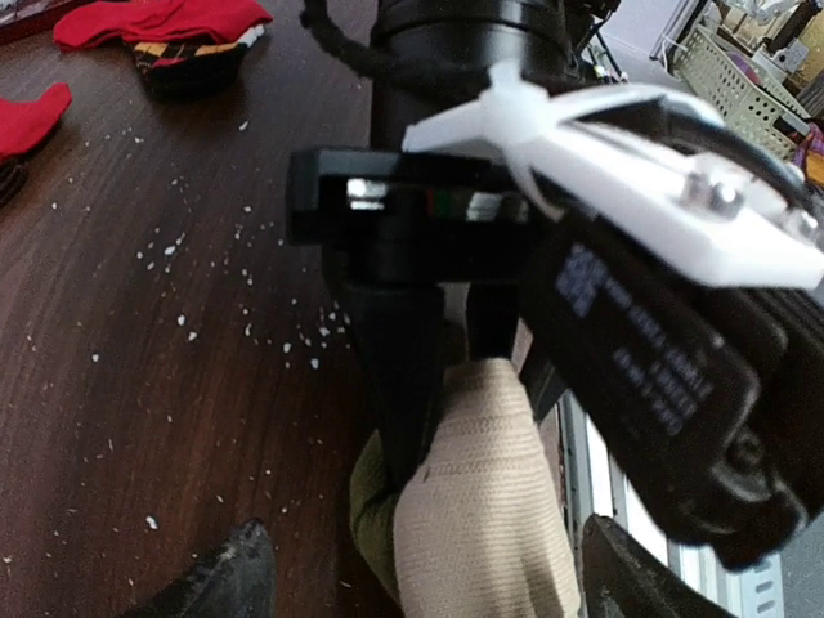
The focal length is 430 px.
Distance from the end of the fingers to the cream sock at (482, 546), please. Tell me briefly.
The cream sock at (482, 546) is 0.015 metres away.

